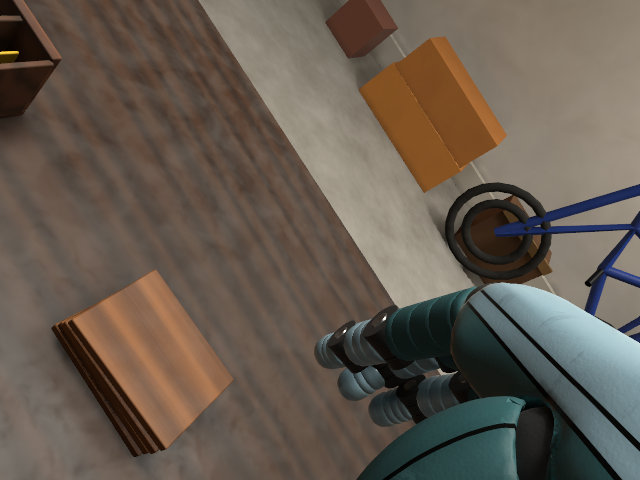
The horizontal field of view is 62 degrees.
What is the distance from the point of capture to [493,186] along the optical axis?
306.5 centimetres

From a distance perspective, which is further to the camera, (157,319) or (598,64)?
(598,64)

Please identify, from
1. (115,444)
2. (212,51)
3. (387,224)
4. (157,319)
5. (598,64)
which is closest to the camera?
(115,444)

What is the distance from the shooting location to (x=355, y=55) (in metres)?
3.529

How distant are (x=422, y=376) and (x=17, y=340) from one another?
47.9 centimetres

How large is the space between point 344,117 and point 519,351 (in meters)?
3.074

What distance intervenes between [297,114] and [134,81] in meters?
1.953

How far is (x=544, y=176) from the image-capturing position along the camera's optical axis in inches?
143.87

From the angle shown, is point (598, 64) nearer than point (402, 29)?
Yes

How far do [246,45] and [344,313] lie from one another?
2.072 metres

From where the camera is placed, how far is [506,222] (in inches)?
129.00

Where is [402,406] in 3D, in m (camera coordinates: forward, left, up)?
(0.176, -0.027, -0.055)

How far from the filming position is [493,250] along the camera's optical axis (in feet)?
11.073

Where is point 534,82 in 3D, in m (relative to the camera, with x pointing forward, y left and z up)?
(3.484, -1.399, 1.028)

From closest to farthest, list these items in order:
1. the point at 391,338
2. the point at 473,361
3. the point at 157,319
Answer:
the point at 473,361
the point at 391,338
the point at 157,319

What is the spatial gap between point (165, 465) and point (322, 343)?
0.477 m

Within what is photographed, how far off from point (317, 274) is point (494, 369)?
2.705 ft

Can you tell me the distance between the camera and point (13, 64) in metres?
0.531

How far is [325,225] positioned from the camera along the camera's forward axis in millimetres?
999

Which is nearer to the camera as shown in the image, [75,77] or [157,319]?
[157,319]

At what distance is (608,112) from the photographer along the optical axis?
3352 millimetres

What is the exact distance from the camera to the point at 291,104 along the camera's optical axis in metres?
2.704

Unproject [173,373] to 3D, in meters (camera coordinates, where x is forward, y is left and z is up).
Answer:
(0.575, 0.158, -0.144)
